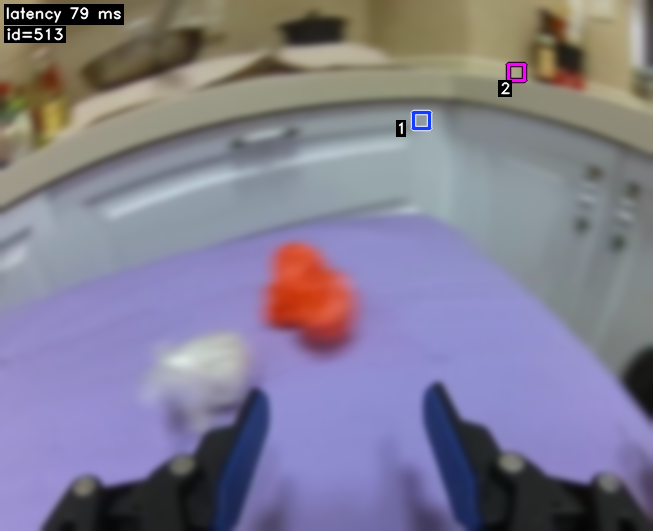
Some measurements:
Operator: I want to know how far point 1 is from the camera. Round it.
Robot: 68 centimeters
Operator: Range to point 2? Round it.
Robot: 76 centimeters
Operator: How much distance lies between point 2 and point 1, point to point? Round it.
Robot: 40 centimeters
